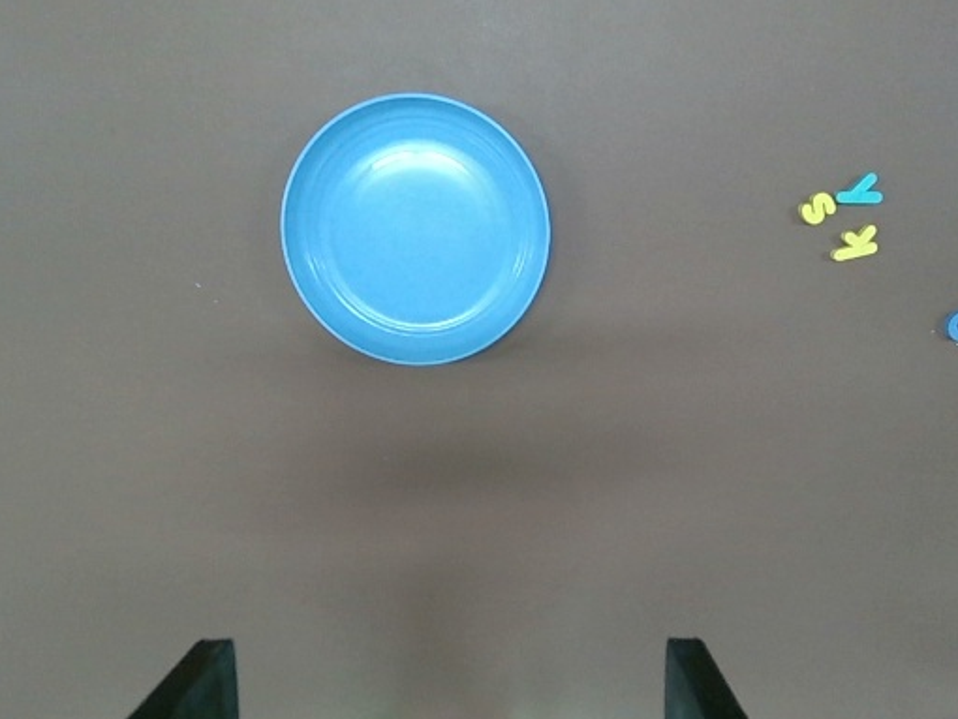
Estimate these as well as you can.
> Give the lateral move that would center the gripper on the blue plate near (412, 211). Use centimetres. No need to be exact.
Left: 6 cm.
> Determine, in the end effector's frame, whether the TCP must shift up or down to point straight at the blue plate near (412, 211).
Up.
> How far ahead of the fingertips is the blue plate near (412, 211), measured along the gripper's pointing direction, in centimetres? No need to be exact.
40 cm.
